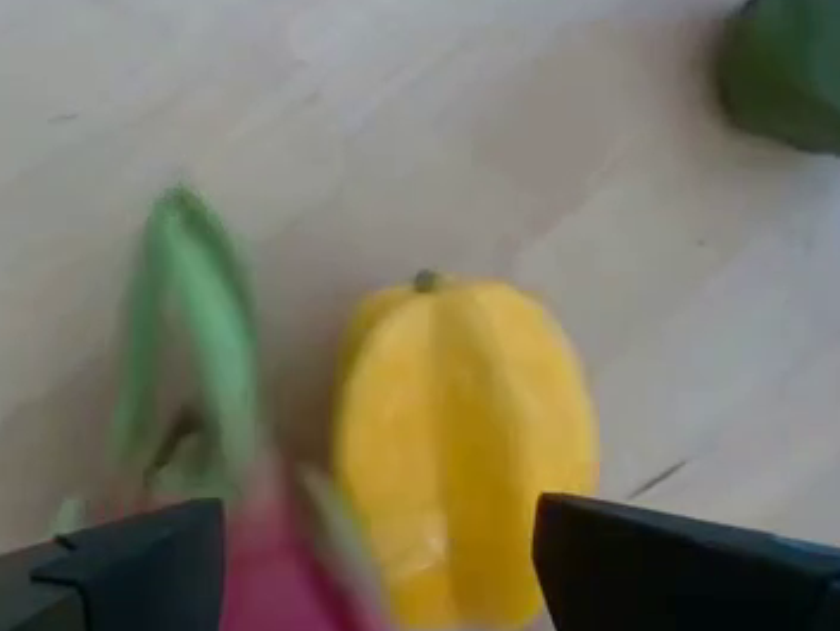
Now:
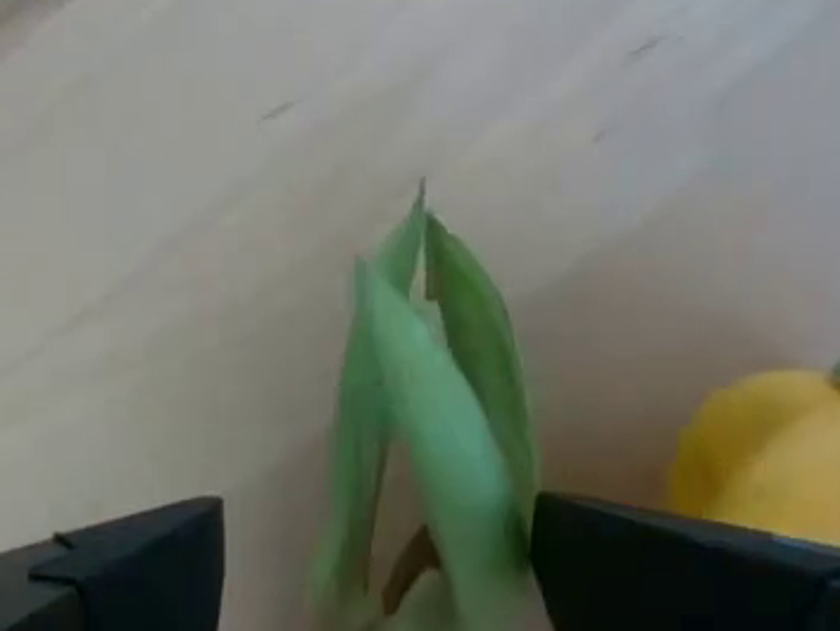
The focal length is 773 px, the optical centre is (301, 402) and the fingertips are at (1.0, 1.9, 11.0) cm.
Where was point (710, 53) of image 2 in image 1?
[348, 106]
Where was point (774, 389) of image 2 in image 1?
[386, 295]
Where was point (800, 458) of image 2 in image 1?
[396, 331]
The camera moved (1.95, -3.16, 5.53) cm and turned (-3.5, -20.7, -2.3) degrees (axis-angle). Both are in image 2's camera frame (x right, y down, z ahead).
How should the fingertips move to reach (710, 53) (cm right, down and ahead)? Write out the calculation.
Same point in image 1: (348, 106)
Lens distortion: too large to triangulate
Estimated depth ≈ 13.3 cm
Right of the camera = (x − centre x) × depth / focal length = (710 − 301) × 13.3 / 773 = 7.0 cm
Down from the camera = (y − centre y) × depth / focal length = (53 − 402) × 13.3 / 773 = -6.0 cm
Offset = (right, down, depth) − fingertips = (7.0, -6.0, 13.3) − (1.0, 1.9, 11.0) = (6.0, -7.9, 2.3) cm
Would closing now pinch that exact spot? no
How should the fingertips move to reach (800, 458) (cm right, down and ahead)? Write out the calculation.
Same point in image 1: (396, 331)
Lens distortion: small
Corrected for the turn = (396, 331) rotated by (3.5, 20.7, 2.3) degrees = (713, 281)
Parallax in y = 281 − 458 = -177 px
Pixels from centre = 281 − 402 = -121 px
Depth = (focal length × move down − pixels from centre × move ahead) / parallax = (773 × (-3.16) − (-121) × 5.53) / (-177) = (-2442.68 − (-669.13)) / (-177) = -1773.55 / (-177) = 10.0 cm
Right of the camera = (x − centre x) × depth / focal length = (800 − 301) × 10.0 / 773 = 6.5 cm
Down from the camera = (y − centre y) × depth / focal length = (458 − 402) × 10.0 / 773 = 0.7 cm
Offset = (right, down, depth) − fingertips = (6.5, 0.7, 10.0) − (1.0, 1.9, 11.0) = (5.5, -1.2, -1.0) cm
Would closing now pinch that exact spot? no
